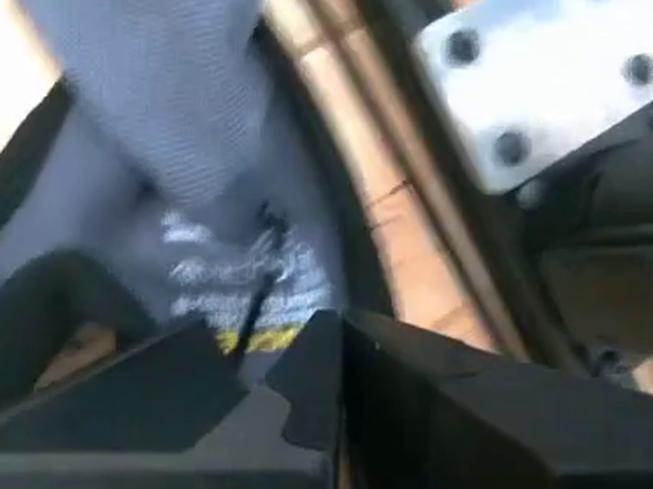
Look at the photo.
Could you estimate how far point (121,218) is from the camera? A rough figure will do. 134 millimetres
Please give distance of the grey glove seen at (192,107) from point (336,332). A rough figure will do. 68 millimetres
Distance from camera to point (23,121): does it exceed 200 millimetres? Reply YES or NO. NO
